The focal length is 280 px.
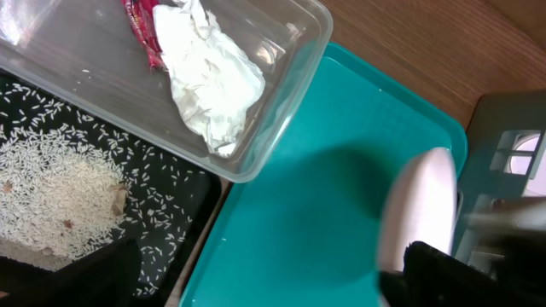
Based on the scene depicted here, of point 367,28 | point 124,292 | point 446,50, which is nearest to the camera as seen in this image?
point 124,292

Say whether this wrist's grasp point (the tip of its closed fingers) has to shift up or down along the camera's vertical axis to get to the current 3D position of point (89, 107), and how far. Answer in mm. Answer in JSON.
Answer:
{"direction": "up", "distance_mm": 73}

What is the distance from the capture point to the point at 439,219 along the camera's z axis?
0.239 m

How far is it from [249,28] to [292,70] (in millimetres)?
80

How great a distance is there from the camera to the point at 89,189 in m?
0.305

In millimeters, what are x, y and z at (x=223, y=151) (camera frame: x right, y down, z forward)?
(-58, -4, 317)

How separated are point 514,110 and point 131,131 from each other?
489 mm

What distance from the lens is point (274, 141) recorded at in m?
0.251

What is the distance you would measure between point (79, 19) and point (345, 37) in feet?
1.049

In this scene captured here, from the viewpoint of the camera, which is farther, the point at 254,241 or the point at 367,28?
the point at 367,28

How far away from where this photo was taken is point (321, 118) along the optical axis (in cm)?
37.2

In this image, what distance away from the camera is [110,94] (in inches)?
12.01

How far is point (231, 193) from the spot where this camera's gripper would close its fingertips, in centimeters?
24.7

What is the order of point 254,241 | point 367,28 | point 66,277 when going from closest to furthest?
point 66,277 → point 254,241 → point 367,28

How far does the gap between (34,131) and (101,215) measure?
0.368 ft

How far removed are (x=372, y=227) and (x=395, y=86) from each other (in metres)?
0.202

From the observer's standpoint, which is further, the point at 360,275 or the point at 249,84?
the point at 360,275

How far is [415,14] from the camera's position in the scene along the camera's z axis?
16.00 inches

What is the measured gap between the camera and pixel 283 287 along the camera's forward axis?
36.8 centimetres

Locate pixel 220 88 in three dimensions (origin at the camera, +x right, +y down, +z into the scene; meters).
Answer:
(-0.058, -0.072, 0.301)

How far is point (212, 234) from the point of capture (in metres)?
0.335

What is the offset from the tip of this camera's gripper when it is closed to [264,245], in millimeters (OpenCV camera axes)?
(-12, 84, 264)

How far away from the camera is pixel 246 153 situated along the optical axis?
0.334 m

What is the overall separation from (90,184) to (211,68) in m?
0.186

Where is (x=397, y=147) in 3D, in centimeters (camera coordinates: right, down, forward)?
(17.9, -1.0, 40.3)

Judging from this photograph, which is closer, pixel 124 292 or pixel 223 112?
pixel 124 292

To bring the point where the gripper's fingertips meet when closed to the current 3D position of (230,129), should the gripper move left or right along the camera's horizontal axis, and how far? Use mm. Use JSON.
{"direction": "left", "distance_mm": 49}
